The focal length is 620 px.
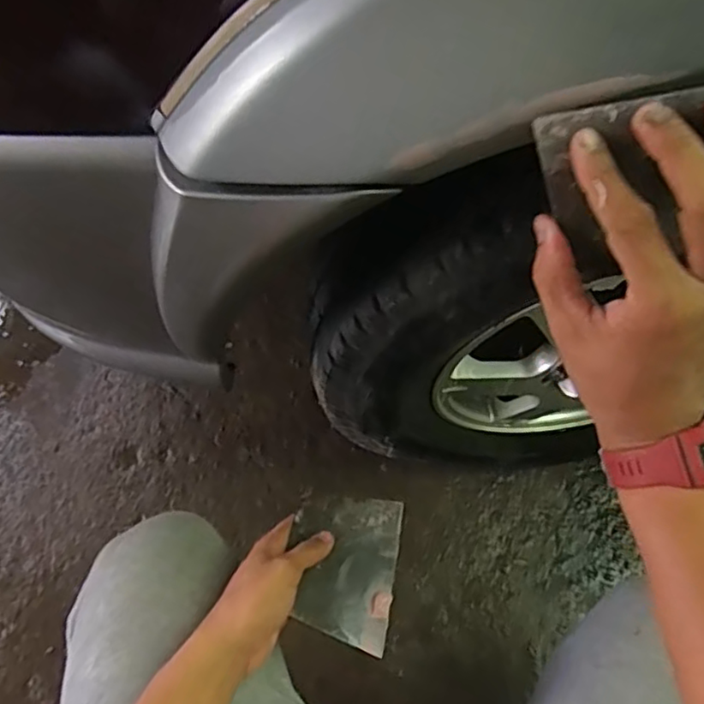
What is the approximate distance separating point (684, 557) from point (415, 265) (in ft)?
0.87

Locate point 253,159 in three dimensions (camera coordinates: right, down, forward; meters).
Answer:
(-0.056, -0.110, 0.353)

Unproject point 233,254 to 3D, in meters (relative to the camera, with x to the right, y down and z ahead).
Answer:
(-0.081, -0.066, 0.419)

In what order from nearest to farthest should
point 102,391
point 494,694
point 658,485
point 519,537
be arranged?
point 658,485 → point 494,694 → point 519,537 → point 102,391

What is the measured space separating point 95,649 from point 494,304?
16.98 inches

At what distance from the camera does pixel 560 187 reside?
0.32 meters

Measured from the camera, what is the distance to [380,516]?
1.954 feet

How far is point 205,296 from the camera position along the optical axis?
0.46 m

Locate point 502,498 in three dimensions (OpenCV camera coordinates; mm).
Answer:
(220, 215, 907)

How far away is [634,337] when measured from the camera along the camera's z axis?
306 mm

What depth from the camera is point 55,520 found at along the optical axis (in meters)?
0.92

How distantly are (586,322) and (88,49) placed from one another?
113.8cm

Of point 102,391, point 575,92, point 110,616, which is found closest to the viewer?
point 575,92

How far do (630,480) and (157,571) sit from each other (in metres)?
0.39

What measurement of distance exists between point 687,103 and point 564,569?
723mm

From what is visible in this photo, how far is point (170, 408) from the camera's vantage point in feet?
3.26

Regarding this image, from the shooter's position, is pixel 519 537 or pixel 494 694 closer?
pixel 494 694

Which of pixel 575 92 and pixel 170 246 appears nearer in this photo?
pixel 575 92

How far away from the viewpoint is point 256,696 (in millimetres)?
516

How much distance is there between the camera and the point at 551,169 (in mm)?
315

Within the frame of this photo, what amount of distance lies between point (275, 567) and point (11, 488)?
0.64 m

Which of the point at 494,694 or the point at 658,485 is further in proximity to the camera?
the point at 494,694

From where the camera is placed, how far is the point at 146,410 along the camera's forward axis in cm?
99.6
